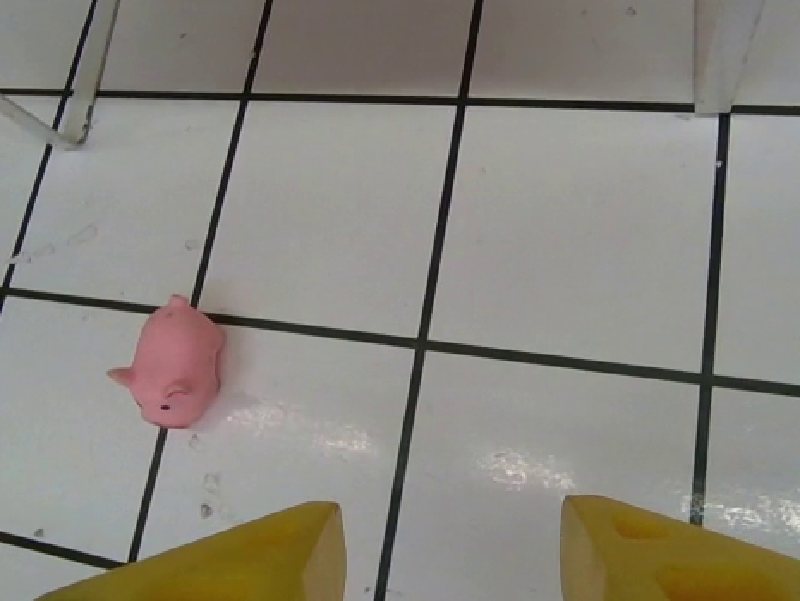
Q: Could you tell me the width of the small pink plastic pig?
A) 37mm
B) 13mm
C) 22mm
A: A
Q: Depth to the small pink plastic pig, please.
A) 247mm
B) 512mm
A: A
